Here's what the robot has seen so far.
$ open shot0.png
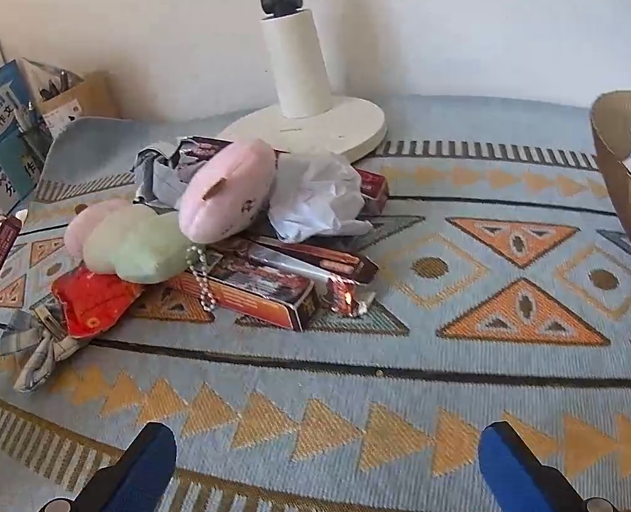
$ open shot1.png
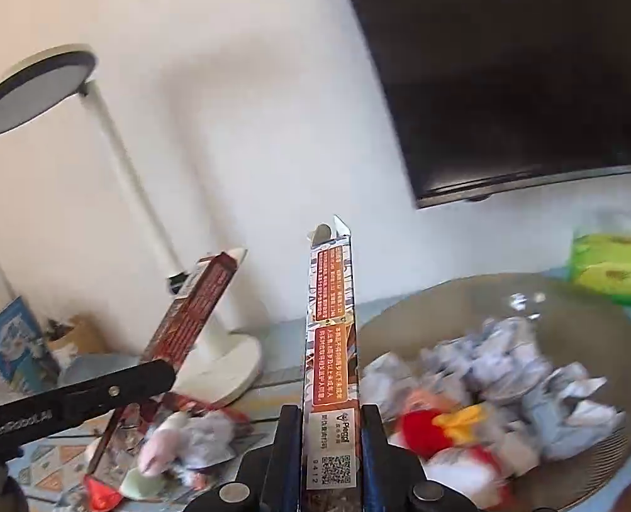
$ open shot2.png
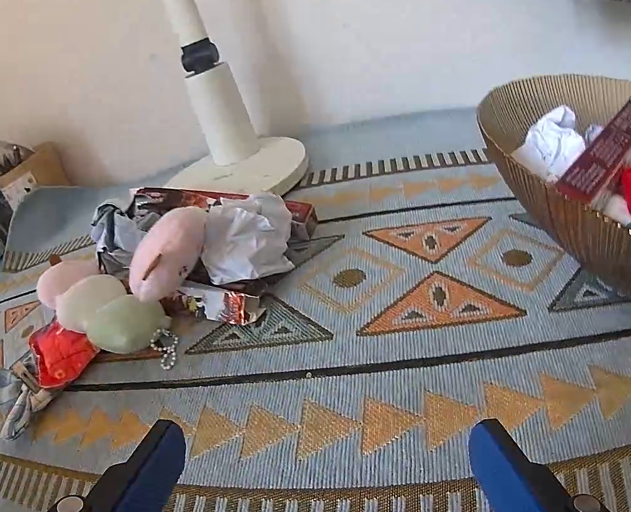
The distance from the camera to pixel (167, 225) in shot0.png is 0.191m.
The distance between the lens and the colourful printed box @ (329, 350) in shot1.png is 0.125m.
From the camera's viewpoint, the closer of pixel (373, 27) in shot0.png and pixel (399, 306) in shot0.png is pixel (399, 306) in shot0.png.
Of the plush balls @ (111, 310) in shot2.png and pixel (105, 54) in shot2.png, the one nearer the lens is the plush balls @ (111, 310) in shot2.png.
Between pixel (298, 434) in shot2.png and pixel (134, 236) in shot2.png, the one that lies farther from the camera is pixel (134, 236) in shot2.png.
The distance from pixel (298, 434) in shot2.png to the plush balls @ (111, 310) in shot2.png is 0.132m.
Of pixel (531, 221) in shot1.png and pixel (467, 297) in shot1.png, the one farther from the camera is pixel (531, 221) in shot1.png.
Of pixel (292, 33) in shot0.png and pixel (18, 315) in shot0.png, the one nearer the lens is pixel (18, 315) in shot0.png.
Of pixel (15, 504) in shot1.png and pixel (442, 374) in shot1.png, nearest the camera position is pixel (15, 504) in shot1.png.
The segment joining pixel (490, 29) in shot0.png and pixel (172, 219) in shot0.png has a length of 0.340m.
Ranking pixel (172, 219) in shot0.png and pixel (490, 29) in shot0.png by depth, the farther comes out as pixel (490, 29) in shot0.png.
